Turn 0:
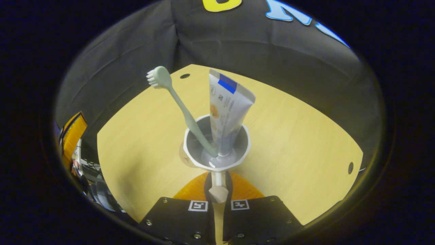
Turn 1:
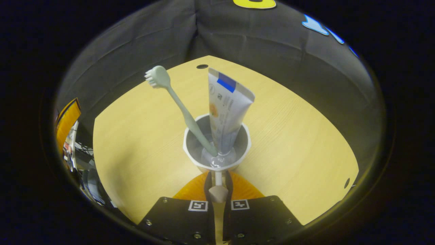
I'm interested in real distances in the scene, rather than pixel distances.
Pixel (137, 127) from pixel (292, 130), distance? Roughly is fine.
About 52 centimetres.

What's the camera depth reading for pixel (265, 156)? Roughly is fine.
About 24 centimetres.

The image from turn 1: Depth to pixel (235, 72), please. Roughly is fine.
About 46 centimetres.

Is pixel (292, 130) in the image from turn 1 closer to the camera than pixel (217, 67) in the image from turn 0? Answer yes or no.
Yes.

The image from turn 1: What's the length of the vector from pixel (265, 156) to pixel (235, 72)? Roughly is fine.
About 44 centimetres.

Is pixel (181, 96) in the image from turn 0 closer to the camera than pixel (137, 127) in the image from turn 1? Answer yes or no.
No.

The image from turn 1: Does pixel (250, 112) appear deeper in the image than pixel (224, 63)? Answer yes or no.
No.

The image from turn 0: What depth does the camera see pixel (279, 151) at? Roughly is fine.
About 23 centimetres.

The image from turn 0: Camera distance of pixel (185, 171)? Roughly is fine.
About 24 centimetres.

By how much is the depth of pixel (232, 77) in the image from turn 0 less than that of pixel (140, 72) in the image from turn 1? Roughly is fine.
27 centimetres.

